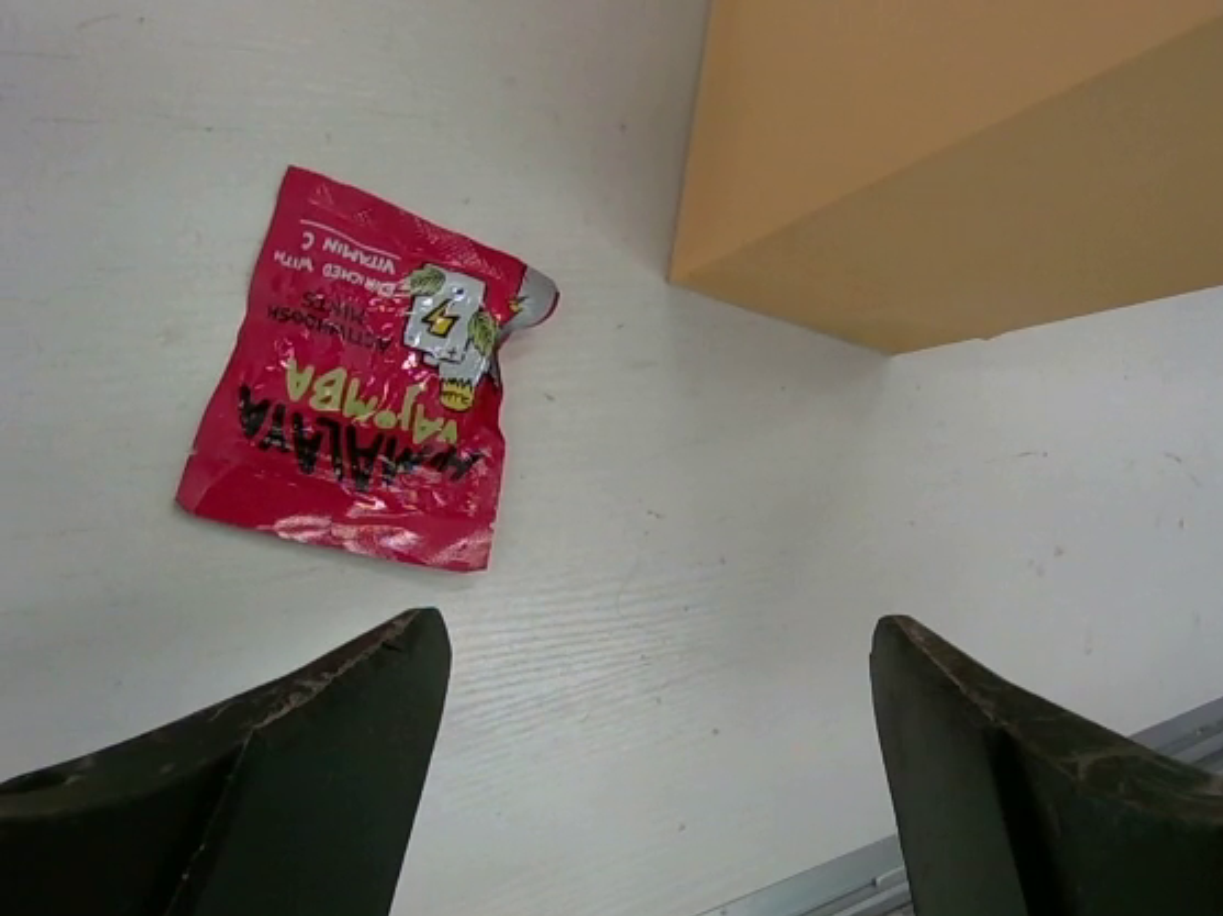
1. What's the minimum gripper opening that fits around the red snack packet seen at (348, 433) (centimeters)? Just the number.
7.7
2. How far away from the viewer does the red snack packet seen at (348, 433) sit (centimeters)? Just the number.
25.6
